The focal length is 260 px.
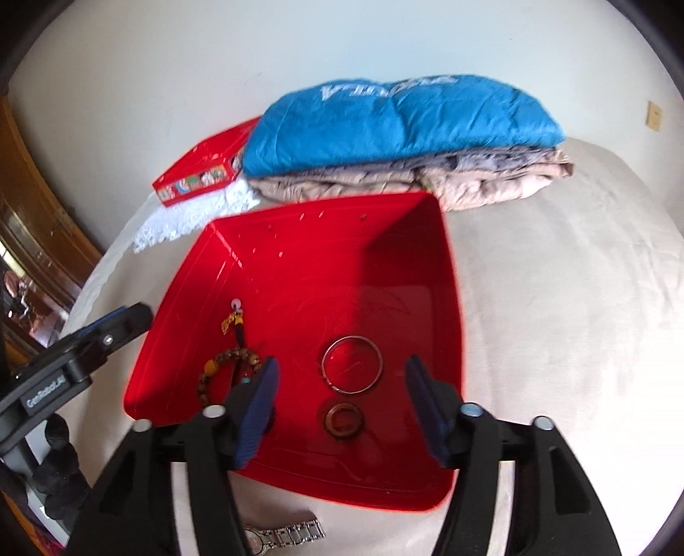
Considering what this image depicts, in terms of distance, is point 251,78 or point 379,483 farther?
point 251,78

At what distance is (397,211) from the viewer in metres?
0.232

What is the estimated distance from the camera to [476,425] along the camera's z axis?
6.3 centimetres

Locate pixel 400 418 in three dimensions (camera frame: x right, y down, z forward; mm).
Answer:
(42, 91, 171)

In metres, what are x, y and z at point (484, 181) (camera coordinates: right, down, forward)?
(0.178, -0.137, 0.271)

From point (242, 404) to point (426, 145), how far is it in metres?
0.317

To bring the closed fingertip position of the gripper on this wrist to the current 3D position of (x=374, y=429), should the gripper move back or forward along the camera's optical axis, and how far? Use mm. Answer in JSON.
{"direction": "forward", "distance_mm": 42}

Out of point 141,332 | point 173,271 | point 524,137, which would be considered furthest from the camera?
point 173,271

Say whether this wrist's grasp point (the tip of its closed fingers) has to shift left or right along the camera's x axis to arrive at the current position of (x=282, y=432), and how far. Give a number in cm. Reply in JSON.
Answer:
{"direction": "left", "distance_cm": 4.8}

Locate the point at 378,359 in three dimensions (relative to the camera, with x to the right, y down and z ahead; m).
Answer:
(0.029, 0.053, 0.198)

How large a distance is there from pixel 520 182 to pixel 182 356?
1.429 ft

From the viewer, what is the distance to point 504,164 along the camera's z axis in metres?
0.267

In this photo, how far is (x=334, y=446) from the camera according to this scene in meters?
0.169

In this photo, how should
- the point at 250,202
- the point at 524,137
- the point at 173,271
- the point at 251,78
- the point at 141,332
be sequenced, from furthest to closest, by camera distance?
the point at 251,78, the point at 250,202, the point at 173,271, the point at 524,137, the point at 141,332

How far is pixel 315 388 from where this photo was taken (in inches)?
7.90

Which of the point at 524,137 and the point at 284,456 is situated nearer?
the point at 284,456

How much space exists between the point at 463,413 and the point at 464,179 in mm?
288

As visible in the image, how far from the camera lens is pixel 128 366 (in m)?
0.259

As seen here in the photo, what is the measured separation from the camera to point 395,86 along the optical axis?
33.0 centimetres

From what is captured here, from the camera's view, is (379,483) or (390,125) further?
(390,125)

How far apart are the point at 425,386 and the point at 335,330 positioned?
14.3 centimetres

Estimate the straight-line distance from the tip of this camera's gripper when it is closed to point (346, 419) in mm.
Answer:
77

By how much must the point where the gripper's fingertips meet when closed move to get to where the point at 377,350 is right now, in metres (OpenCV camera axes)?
(0.027, 0.010, 0.073)

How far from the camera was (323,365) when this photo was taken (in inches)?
8.21

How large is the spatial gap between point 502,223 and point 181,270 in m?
0.354

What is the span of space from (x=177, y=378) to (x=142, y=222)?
1.918 feet

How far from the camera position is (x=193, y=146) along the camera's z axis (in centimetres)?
59.5
